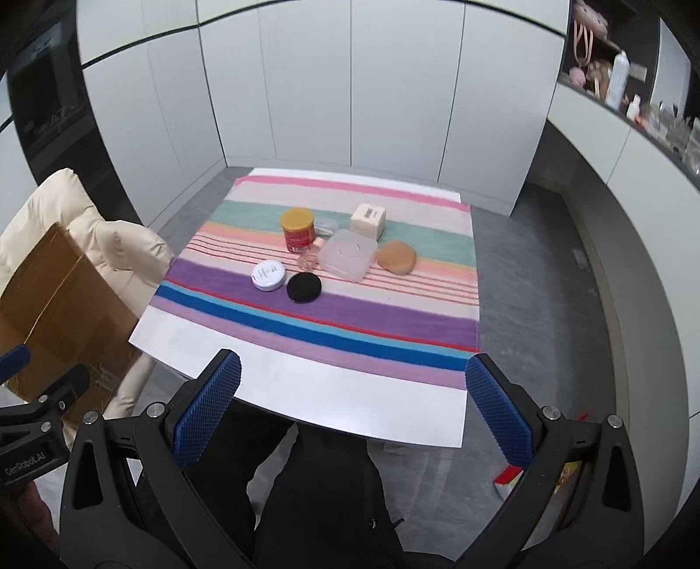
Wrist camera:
1. Identify the small pink bottle and give its position relative to the camera as x, y, z in cm, using the axes x right, y down, z forward.
-6.7, -3.2, 44.8
2. What is the position of the black puff in cm, measured from the camera along the axes x right, y down, z forward?
-7.2, 1.8, 40.8
3. Where would the tan sponge be in the camera's coordinate system (x right, y down, z forward)? Give x, y, z in cm.
7.7, -2.9, 44.2
4. Assuming the axes x right, y down, z forward, what is the location of the yellow lid in cm relative to the camera?
-8.3, -8.1, 42.1
